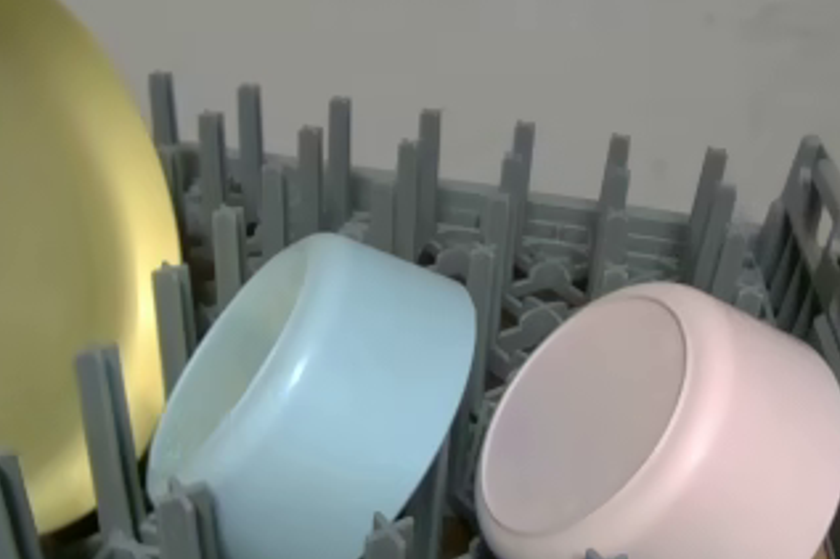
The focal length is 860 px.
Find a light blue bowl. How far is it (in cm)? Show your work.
Pixel: (324, 380)
Edge pixels: (223, 552), (404, 262)
Span in pixels = sqrt((404 - 223)^2 + (552 - 262)^2) = 342 px
Real span ≈ 9.7 cm
Distance from the camera = focal length * real span / span in pixels = 860 * 9.7 / 342 = 24.4 cm
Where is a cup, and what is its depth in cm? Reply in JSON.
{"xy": [666, 454], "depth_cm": 21.4}
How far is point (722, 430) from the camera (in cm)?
21.4
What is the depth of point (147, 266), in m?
0.337
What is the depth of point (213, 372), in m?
0.266
